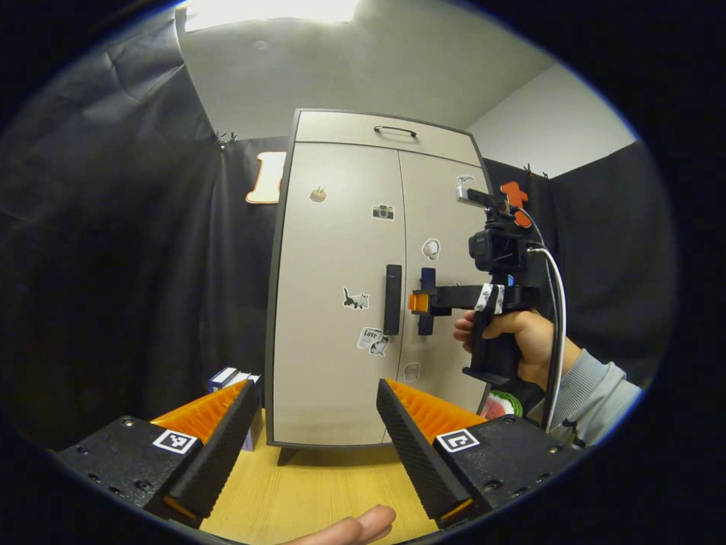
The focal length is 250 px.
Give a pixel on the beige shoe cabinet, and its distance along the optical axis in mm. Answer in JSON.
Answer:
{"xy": [332, 250], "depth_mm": 459}

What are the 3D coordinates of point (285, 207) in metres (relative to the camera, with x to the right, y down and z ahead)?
(-0.151, -0.149, 0.450)

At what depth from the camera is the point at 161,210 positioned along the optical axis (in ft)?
1.602

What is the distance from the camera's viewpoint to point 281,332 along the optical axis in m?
0.424

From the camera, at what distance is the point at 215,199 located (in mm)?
835

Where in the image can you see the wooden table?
[317, 492]

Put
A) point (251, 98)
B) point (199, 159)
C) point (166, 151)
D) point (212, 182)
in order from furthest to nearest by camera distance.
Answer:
point (251, 98), point (212, 182), point (199, 159), point (166, 151)

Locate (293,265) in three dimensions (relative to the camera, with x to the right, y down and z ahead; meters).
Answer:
(-0.129, -0.016, 0.440)

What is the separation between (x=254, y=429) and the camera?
1.608 ft

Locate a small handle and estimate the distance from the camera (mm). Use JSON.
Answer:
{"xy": [394, 130], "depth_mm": 537}

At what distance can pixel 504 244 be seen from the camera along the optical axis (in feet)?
0.825

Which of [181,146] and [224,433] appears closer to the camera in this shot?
[224,433]

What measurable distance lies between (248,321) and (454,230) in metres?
0.783

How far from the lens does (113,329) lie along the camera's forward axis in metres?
0.312

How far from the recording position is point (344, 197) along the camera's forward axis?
47.9cm

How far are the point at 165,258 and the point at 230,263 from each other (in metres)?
0.293

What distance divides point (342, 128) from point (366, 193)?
0.748ft

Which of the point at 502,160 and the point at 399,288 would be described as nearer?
the point at 399,288

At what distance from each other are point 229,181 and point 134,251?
0.625 metres

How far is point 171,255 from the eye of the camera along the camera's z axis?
588 mm
